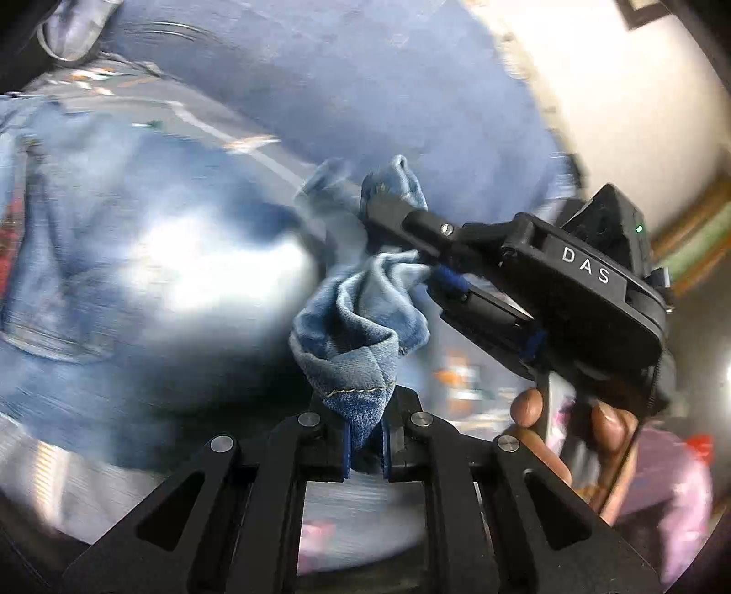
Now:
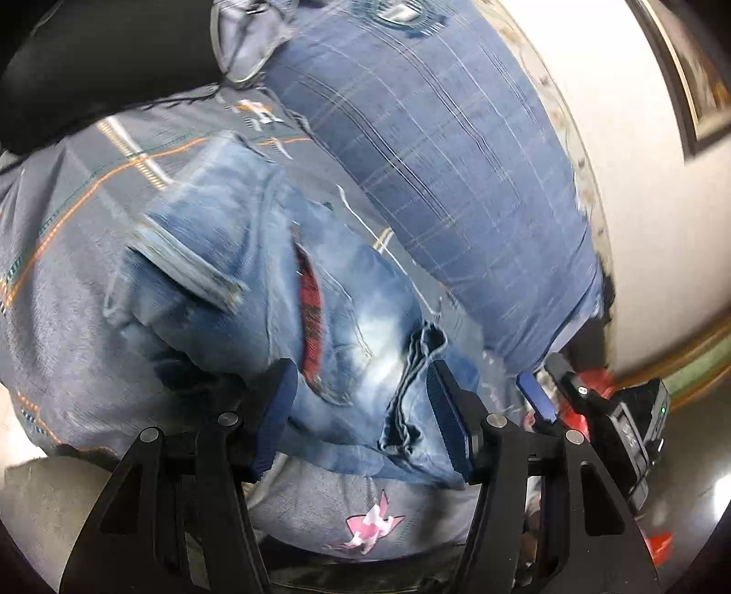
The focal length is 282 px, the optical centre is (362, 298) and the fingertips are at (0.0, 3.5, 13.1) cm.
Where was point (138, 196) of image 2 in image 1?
out of view
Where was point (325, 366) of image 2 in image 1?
[27, 302]
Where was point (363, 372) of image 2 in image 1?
[157, 299]
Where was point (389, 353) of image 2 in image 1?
[213, 260]
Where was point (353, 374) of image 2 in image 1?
[127, 306]
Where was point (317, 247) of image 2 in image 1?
[74, 156]
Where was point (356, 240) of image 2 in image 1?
[140, 134]
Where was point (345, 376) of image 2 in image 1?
[103, 311]
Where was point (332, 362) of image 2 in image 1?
[52, 294]
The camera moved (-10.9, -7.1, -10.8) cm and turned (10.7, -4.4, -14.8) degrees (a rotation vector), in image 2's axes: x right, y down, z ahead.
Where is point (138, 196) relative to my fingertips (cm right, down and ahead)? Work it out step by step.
Match in image 1: out of view, so can't triangulate
Depth ≈ 15.7 cm
Right of the camera ≈ -17.5 cm
Down from the camera ≈ -8.0 cm
Offset = (right, down, depth) - fingertips = (-17.5, -8.0, 15.7) - (0.0, 3.5, 13.1) = (-17.5, -11.5, 2.6) cm
Between the fingers? no
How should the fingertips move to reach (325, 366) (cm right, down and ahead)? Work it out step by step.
Match in image 1: (27, 302)
Lens distortion: too large to triangulate
Depth ≈ 17.9 cm
Right of the camera = (x - centre x) × depth / focal length = (325 - 362) × 17.9 / 282 = -2.3 cm
Down from the camera = (y - centre y) × depth / focal length = (366 - 298) × 17.9 / 282 = 4.3 cm
Offset = (right, down, depth) - fingertips = (-2.3, 4.3, 17.9) - (0.0, 3.5, 13.1) = (-2.3, 0.8, 4.8) cm
Between the fingers? no
